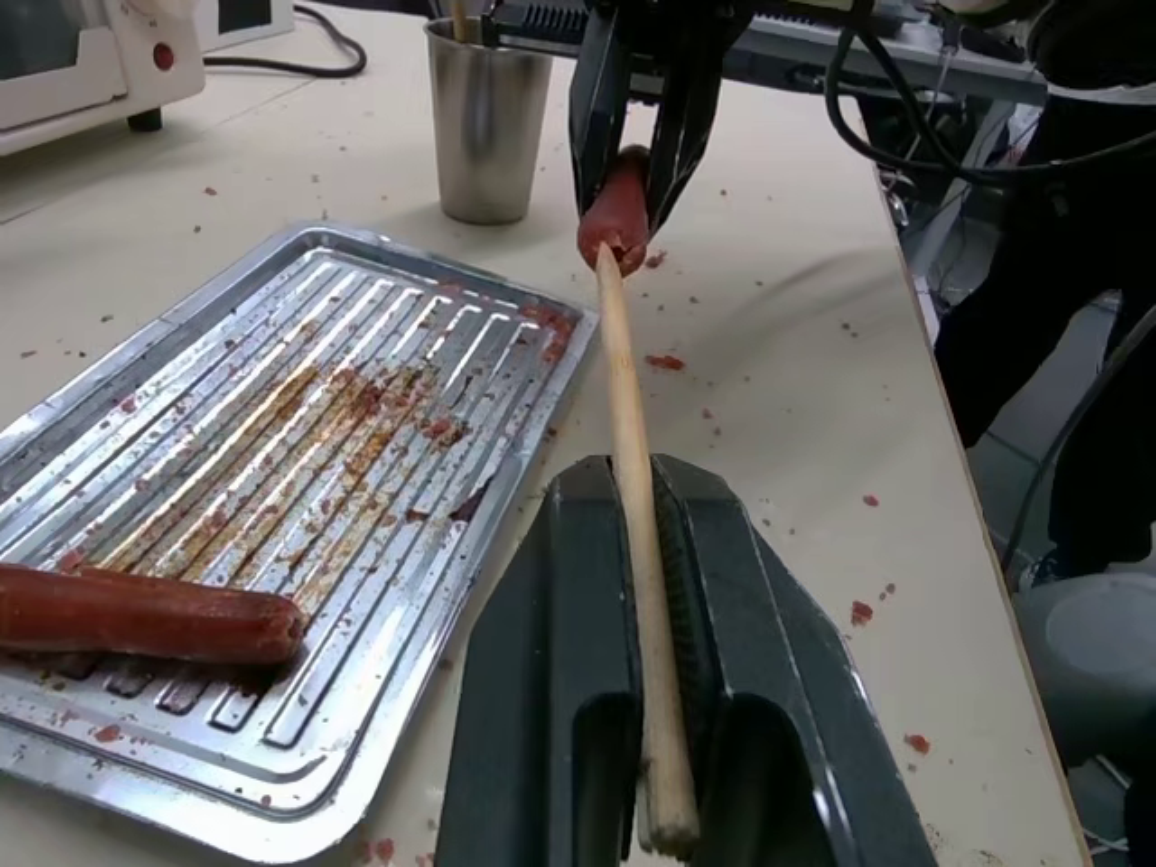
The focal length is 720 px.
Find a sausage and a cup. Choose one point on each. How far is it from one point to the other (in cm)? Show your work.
Sausage: at (98, 609), depth ≈ 15.8 cm
Cup: at (488, 89), depth ≈ 32.2 cm
Difference across the image ≈ 20.8 cm
Depth difference = 32.2 − 15.8 = 16.4 cm
Straight-line distance = √(difference across the image² + depth difference²) = √(20.8² + 16.4²) = 26.5 cm
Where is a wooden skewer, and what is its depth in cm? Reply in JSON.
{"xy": [669, 817], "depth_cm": 6.1}
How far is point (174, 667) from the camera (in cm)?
16.2
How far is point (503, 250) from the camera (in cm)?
34.8
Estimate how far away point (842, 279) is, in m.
0.373
